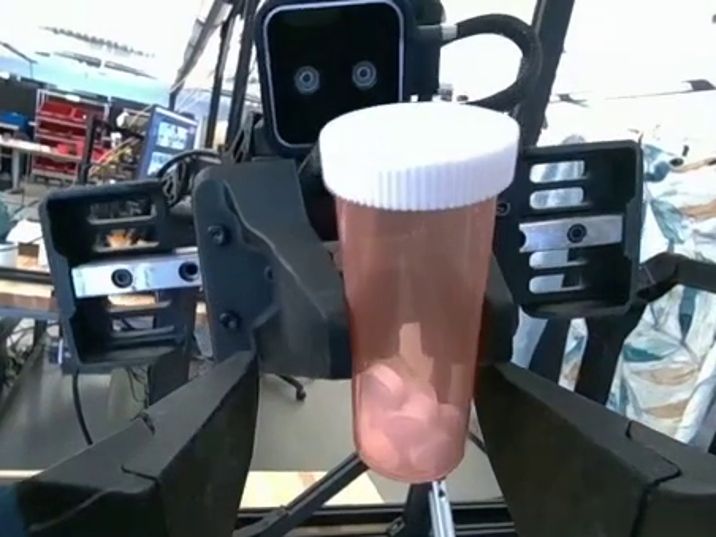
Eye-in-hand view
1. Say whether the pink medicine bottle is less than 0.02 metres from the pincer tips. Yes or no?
no
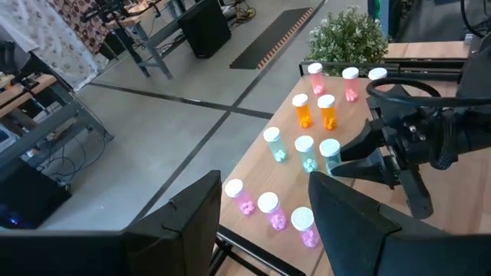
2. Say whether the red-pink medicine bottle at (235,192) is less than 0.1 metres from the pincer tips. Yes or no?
no
